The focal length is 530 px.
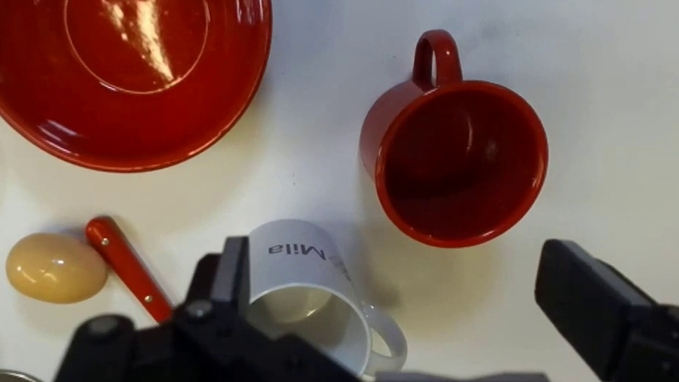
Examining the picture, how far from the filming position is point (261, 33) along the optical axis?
10.91 inches

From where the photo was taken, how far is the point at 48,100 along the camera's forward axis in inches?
11.73

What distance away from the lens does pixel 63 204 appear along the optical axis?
1.116 ft

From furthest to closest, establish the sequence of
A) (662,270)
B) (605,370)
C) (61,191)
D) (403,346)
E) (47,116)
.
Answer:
(662,270)
(403,346)
(61,191)
(47,116)
(605,370)

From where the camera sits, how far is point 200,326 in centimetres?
10.4

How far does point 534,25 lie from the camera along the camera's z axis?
1.140ft

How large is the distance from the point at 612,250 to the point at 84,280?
369 mm

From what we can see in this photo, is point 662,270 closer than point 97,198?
No

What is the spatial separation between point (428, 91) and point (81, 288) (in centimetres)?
24.4

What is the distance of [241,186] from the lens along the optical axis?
1.158ft

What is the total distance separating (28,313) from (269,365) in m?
0.35

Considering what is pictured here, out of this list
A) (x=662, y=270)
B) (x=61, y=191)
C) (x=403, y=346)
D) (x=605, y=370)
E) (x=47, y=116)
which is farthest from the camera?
(x=662, y=270)

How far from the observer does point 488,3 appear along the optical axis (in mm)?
340

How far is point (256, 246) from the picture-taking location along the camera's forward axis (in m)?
0.34

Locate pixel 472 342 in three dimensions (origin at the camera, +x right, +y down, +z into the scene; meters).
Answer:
(0.101, 0.116, 0.413)

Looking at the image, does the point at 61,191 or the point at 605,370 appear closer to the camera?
the point at 605,370

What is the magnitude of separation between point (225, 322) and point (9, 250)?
314 millimetres

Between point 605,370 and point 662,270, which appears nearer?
point 605,370

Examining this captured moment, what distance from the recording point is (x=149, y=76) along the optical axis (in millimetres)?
323

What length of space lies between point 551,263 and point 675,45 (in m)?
0.28

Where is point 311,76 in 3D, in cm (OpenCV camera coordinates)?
(-1.8, -7.3, 33.8)

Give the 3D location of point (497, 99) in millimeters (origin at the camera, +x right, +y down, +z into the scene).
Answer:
(79, -46, 277)

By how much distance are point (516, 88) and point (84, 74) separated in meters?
0.28
